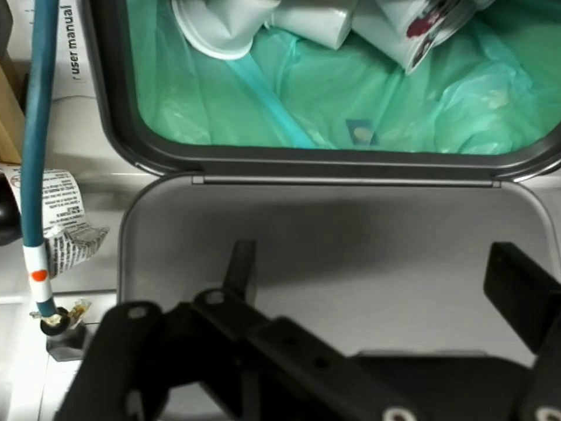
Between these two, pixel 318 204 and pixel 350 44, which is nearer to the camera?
pixel 318 204

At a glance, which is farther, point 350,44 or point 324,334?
point 350,44

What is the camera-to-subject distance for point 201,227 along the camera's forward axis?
200mm

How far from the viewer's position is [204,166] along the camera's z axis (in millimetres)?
206

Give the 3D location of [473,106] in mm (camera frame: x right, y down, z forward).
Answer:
(117, -63, 259)

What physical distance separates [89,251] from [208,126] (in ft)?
0.35

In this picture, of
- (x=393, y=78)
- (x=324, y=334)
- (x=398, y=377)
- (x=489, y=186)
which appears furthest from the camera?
(x=393, y=78)

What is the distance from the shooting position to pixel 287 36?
256mm

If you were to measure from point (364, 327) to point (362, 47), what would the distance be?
0.566 feet

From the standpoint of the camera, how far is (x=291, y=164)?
216 millimetres

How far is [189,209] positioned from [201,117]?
0.05 meters

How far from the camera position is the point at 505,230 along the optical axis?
0.23 m

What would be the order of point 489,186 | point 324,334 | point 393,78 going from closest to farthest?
point 324,334 < point 489,186 < point 393,78

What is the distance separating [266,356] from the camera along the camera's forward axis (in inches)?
3.41

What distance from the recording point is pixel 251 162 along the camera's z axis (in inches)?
8.33

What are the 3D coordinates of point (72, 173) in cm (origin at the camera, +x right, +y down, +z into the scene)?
(-17.2, -3.1, 35.9)

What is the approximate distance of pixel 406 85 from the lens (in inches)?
10.57

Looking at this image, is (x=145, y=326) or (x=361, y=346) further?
(x=361, y=346)

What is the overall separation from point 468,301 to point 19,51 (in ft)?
1.23

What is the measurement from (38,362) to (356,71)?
0.28 meters

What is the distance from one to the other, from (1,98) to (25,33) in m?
0.11

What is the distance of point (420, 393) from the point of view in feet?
0.27

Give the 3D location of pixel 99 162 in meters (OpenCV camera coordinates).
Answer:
(-0.157, -0.042, 0.376)
